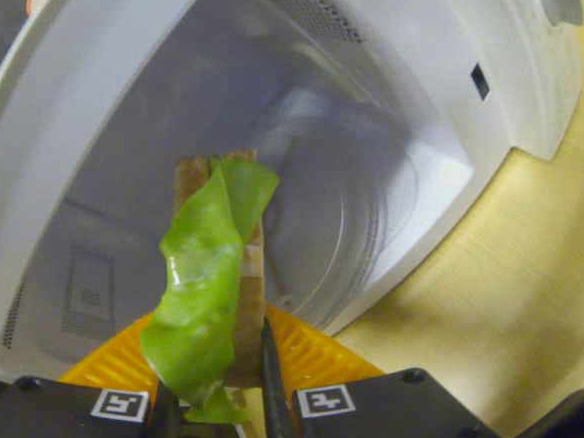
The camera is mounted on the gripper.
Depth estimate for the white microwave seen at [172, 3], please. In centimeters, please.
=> Roughly 5.2cm.
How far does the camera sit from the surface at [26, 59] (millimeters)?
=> Roughly 44mm from the viewpoint.
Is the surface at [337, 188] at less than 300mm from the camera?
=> Yep
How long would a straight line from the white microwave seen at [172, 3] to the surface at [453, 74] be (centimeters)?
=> About 12.1cm apart.
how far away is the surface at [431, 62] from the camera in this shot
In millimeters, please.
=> Close to 110mm.
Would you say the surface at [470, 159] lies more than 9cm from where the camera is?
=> Yep
